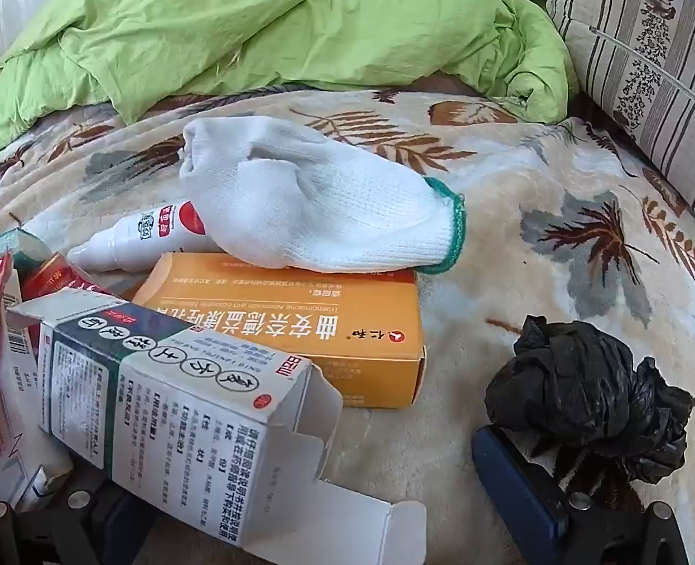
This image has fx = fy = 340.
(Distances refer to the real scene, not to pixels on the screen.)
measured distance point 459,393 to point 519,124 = 0.388m.
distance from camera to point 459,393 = 0.113m.
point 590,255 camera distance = 0.179m.
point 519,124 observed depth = 0.360m.
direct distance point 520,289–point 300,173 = 0.118m.
